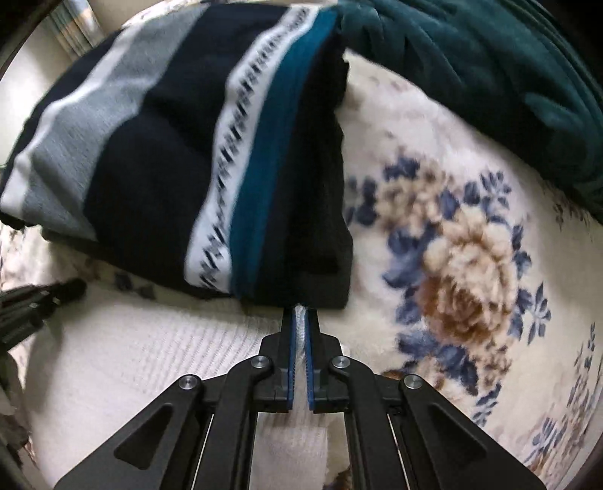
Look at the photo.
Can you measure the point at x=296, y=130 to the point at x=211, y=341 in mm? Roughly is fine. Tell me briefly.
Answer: About 129 mm, straight-line.
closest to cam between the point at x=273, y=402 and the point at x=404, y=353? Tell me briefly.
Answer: The point at x=273, y=402 is nearer.
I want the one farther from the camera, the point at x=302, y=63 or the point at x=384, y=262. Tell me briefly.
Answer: The point at x=384, y=262 is the farther one.
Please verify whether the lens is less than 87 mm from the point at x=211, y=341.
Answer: no
